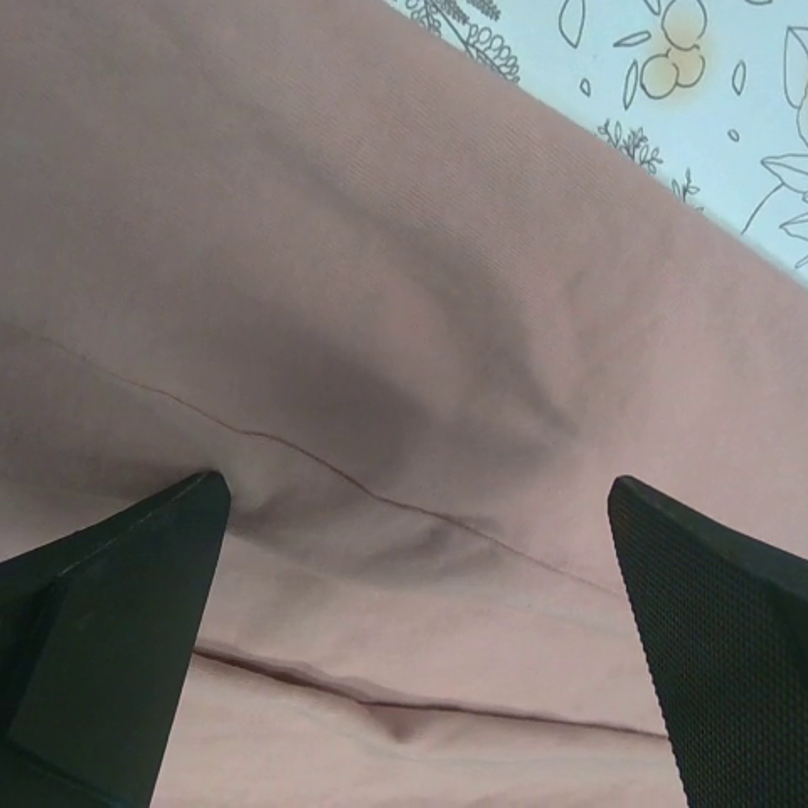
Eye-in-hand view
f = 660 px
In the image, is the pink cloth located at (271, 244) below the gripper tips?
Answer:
No
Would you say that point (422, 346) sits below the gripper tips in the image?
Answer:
No
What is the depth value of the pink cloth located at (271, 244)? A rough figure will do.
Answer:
Approximately 5 inches
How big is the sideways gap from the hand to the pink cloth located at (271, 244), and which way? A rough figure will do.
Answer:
Left 1 inch
